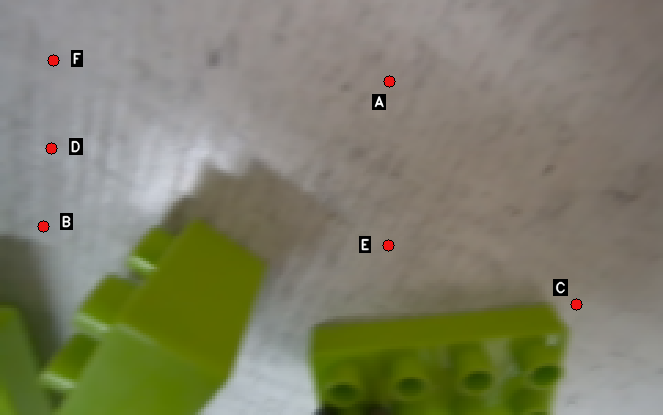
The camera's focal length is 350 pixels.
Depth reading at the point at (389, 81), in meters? 0.072 meters
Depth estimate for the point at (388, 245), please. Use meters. 0.087 meters
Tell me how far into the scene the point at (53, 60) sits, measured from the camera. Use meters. 0.070 meters
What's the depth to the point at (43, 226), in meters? 0.082 meters
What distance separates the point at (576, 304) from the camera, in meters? 0.095 meters
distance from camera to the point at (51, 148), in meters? 0.076 meters
